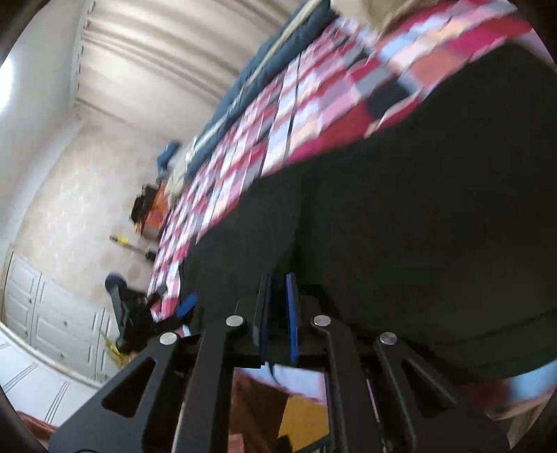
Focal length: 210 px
<question>Find the distance between the pants @ (418, 216) and the camera. In centimetres, please. Leave out the unit. It may not be in the frame, in which case answer "skip".</question>
<answer>10.5</answer>
